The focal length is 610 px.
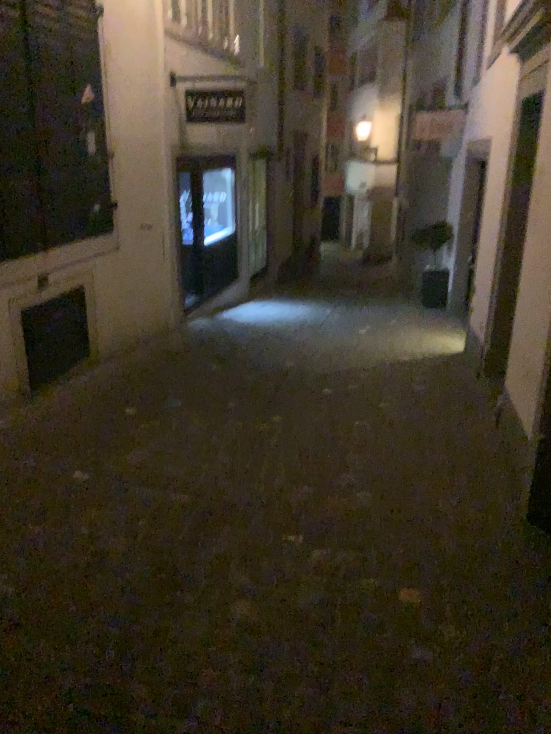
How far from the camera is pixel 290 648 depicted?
2.00 meters

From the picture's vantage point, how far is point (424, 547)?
8.70 ft

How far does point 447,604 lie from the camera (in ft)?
7.45

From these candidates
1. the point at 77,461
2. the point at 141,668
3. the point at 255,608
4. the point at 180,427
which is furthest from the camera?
the point at 180,427

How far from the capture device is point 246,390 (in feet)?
14.5

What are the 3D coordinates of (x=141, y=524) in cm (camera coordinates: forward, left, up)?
(281, 62, -76)

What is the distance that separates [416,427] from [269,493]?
132 cm

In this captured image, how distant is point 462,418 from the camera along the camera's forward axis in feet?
13.6

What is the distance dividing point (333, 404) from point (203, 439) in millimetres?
988

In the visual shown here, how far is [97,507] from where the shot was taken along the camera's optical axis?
2934mm

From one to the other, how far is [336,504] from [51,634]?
4.79 feet

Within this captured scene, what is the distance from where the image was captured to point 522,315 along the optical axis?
159 inches

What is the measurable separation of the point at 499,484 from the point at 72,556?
217cm

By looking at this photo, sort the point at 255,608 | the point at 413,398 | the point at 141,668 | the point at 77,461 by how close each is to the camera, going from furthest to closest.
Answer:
the point at 413,398 > the point at 77,461 > the point at 255,608 > the point at 141,668

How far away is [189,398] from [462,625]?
2.47 m

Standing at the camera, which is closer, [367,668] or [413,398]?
[367,668]

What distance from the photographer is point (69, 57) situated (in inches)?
175

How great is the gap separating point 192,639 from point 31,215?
3295 millimetres

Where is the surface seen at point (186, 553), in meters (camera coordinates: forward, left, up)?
(2.62, 0.38, -0.84)

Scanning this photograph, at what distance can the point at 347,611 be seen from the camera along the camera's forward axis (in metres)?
2.25

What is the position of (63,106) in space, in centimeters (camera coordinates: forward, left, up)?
(445, 154, 185)

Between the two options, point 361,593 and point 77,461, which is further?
point 77,461

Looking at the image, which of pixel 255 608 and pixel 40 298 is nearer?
pixel 255 608
